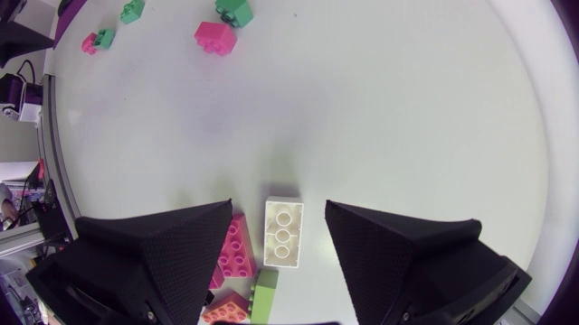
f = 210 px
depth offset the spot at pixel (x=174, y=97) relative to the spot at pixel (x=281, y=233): 28 millimeters
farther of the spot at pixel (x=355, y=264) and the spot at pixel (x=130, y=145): The spot at pixel (x=130, y=145)
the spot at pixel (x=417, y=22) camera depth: 173 millimeters
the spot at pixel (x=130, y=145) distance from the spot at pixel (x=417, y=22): 382 millimeters
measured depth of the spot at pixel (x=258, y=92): 188 millimeters
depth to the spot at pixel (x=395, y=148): 179 millimeters
